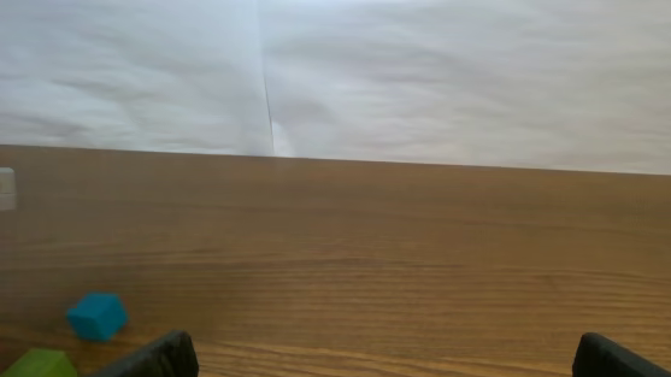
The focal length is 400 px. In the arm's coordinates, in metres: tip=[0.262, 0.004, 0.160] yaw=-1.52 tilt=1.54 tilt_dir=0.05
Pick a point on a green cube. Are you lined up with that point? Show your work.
Green cube: pixel (36, 373)
Spot straight below the gripper: below the image
Error right in the image ≈ -0.229 m
Error up in the image ≈ 0.098 m
Image right, in the arm's axes = (cos(yaw), sin(yaw)) = (cos(-1.52), sin(-1.52)) = (0.051, -0.999)
Image up, in the arm's axes = (-sin(yaw), cos(yaw)) = (0.999, 0.051)
Move = error right × image right + error up × image up = -0.229 × (0.051, -0.999) + 0.098 × (0.999, 0.051) = (0.086, 0.234) m
Target = tip + move = (0.262, 0.004) + (0.086, 0.234) = (0.348, 0.238) m
Distance to move = √(0.086² + 0.234²) = 0.249 m
Lined up (within 0.02 m)? 0.249 ≥ 0.02, so no
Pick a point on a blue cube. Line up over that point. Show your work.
Blue cube: pixel (96, 316)
Spot straight below the gripper: below the image
Error right in the image ≈ -0.228 m
Error up in the image ≈ 0.153 m
Image right, in the arm's axes = (cos(yaw), sin(yaw)) = (cos(-1.52), sin(-1.52)) = (0.051, -0.999)
Image up, in the arm's axes = (-sin(yaw), cos(yaw)) = (0.999, 0.051)
Move = error right × image right + error up × image up = -0.228 × (0.051, -0.999) + 0.153 × (0.999, 0.051) = (0.141, 0.236) m
Target = tip + move = (0.262, 0.004) + (0.141, 0.236) = (0.403, 0.240) m
Distance to move = √(0.141² + 0.236²) = 0.275 m
Already lined up (within 0.02 m)? 0.275 ≥ 0.02, so no
